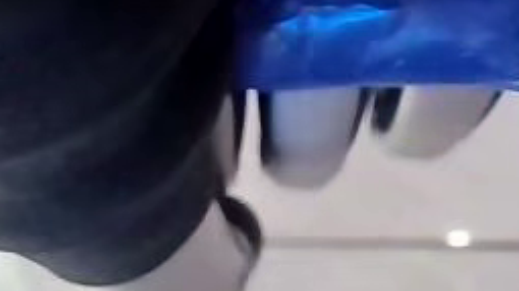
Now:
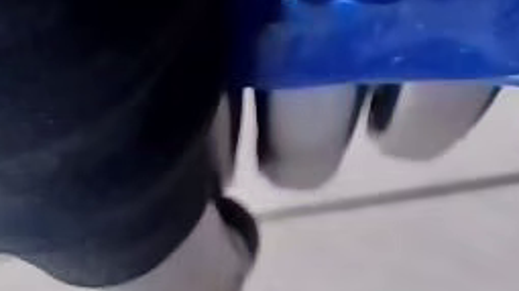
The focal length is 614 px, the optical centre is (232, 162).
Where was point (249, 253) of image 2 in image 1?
on the gripper
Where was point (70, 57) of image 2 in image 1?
on the gripper
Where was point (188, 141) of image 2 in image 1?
on the gripper
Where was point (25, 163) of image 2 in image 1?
on the gripper
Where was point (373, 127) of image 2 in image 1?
on the gripper
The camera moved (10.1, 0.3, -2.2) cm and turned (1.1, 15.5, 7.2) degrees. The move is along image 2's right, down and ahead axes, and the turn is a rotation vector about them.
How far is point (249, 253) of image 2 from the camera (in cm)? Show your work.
In image 1: it moves with the camera, so can't triangulate
Estimated depth ≈ 10.7 cm
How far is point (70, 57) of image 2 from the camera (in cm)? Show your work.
In image 1: it moves with the camera, so can't triangulate
Estimated depth ≈ 6.4 cm
